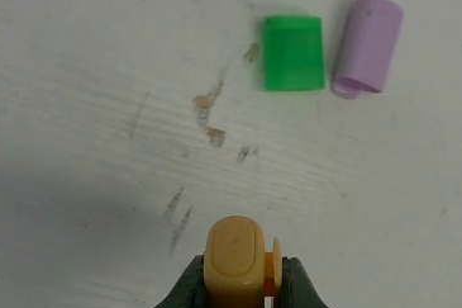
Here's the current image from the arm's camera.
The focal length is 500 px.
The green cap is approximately 2.4 centimeters in width.
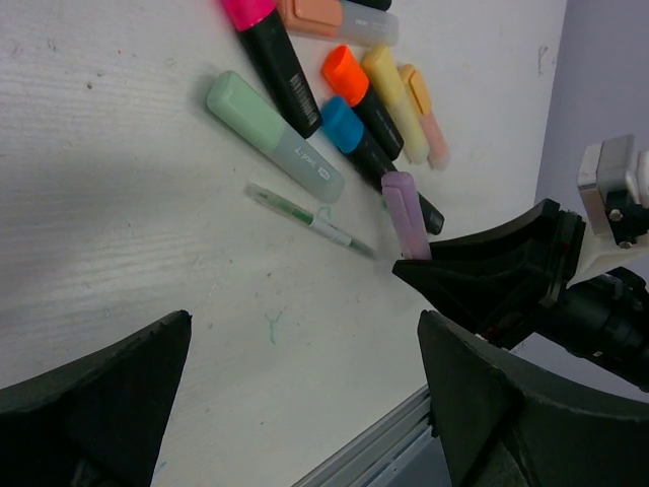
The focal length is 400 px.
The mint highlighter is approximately 2.2 centimeters in width.
